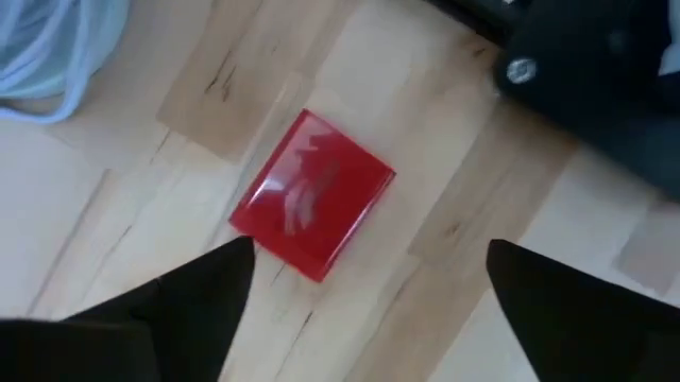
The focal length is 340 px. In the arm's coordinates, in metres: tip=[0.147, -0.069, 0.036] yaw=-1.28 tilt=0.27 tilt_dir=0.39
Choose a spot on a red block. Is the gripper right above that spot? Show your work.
Red block: pixel (313, 196)
Spot straight below the gripper: (365, 220)
Offset right in the picture ≈ -0.022 m
Offset up in the picture ≈ 0.014 m
Picture right, in the arm's axes = (cos(yaw), sin(yaw)) = (cos(-1.28), sin(-1.28)) = (0.287, -0.958)
Picture up, in the arm's axes = (-sin(yaw), cos(yaw)) = (0.958, 0.287)
Move = offset right * picture right + offset up * picture up = -0.022 * (0.287, -0.958) + 0.014 * (0.958, 0.287) = (0.007, 0.025) m
New position = tip + move = (0.147, -0.069) + (0.007, 0.025) = (0.154, -0.044) m
Length of the move = sqrt(0.007^2 + 0.025^2) = 0.026 m
Lined up (within 0.02 m)? 0.026 >= 0.02, so no
